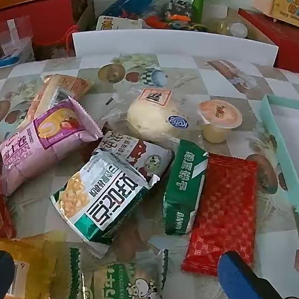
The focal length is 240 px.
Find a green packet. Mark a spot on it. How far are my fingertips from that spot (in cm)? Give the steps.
Where the fingertips would meet: at (114, 247), depth ≈ 13.1 cm
Green packet: at (184, 193), depth ≈ 16.4 cm
Forward = object depth − fingertip depth = 16.4 − 13.1 = 3.3 cm
Right of the fingertips ≈ 4.9 cm
Down from the fingertips ≈ -2.9 cm
Straight-line distance = √(forward² + right² + down²) = √(3.3² + 4.9² + (-2.9)²) = 6.6 cm
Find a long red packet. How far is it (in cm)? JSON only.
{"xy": [223, 213], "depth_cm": 18.5}
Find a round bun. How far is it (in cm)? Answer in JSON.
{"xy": [155, 116], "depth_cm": 21.4}
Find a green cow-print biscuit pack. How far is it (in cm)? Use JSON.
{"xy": [122, 296], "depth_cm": 14.4}
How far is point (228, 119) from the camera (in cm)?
21.4
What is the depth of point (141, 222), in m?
0.197
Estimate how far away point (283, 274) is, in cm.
15.7
